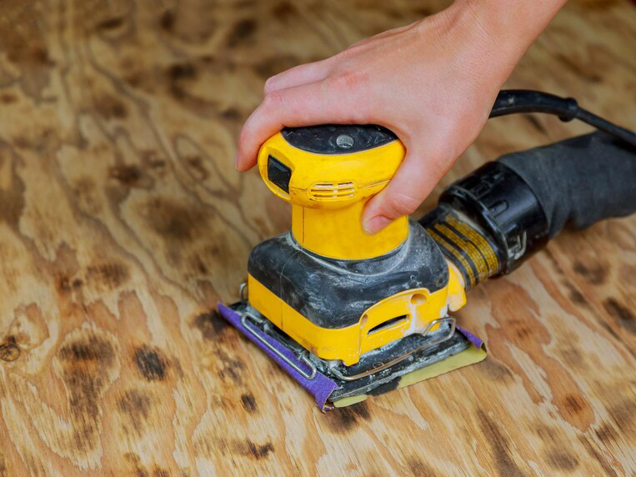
[request] I'm wondering how far the purple sandpaper edge at pixel (312, 386) is from the yellow plastic housing at pixel (369, 323). A rough figure will do. Spell it out.
[reply] Four centimetres
[request] Where along the depth axis is the yellow plastic housing at pixel (369, 323), counting from the camera? A rough figure will do. Spell it out.
[reply] Seventy-one centimetres
[request] Please tell me the depth of the metal clamp lever at pixel (403, 355) as seen from the camera. A rough figure will do. Spell it out.
[reply] Seventy-three centimetres
[request] From the camera's point of view, is the spot at (9, 94) or the spot at (482, 20) farther away?
[reply] The spot at (9, 94)
[request] the depth at the purple sandpaper edge at pixel (312, 386)? A rough figure will do. Spell it out.
[reply] Seventy-one centimetres
